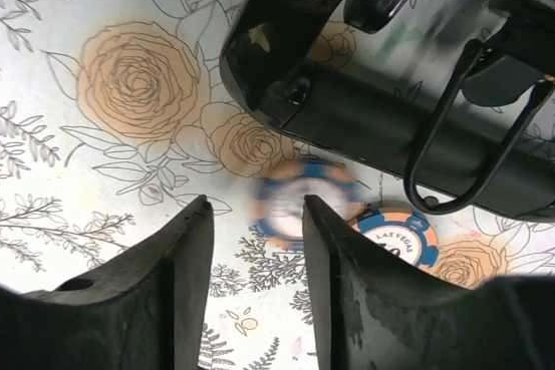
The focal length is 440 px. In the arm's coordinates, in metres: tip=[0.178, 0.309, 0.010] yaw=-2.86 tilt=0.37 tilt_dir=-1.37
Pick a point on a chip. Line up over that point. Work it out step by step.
Chip: pixel (392, 226)
Where the gripper would land: (257, 191)
Error right in the picture ≈ 0.050 m
Error up in the picture ≈ -0.015 m
Picture right, in the arm's axes = (cos(yaw), sin(yaw)) = (cos(-2.86), sin(-2.86)) = (-0.961, -0.278)
Picture up, in the arm's axes = (-sin(yaw), cos(yaw)) = (0.278, -0.961)
Move = error right * picture right + error up * picture up = 0.050 * (-0.961, -0.278) + (-0.015) * (0.278, -0.961) = (-0.052, 0.001) m
Goal = tip + move = (0.178, 0.309) + (-0.052, 0.001) = (0.126, 0.310) m
Distance to move = sqrt((-0.052)^2 + 0.001^2) = 0.052 m
Lined up before moving (within 0.02 m)? 0.052 >= 0.02, so no
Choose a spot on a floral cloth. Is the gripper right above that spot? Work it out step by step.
Floral cloth: pixel (38, 122)
Where the gripper would land: (257, 191)
Error right in the picture ≈ -0.071 m
Error up in the picture ≈ 0.030 m
Picture right, in the arm's axes = (cos(yaw), sin(yaw)) = (cos(-2.86), sin(-2.86)) = (-0.961, -0.278)
Picture up, in the arm's axes = (-sin(yaw), cos(yaw)) = (0.278, -0.961)
Move = error right * picture right + error up * picture up = -0.071 * (-0.961, -0.278) + 0.030 * (0.278, -0.961) = (0.077, -0.009) m
Goal = tip + move = (0.178, 0.309) + (0.077, -0.009) = (0.255, 0.300) m
Distance to move = sqrt(0.077^2 + (-0.009)^2) = 0.078 m
Lined up (within 0.02 m)? 0.078 >= 0.02, so no
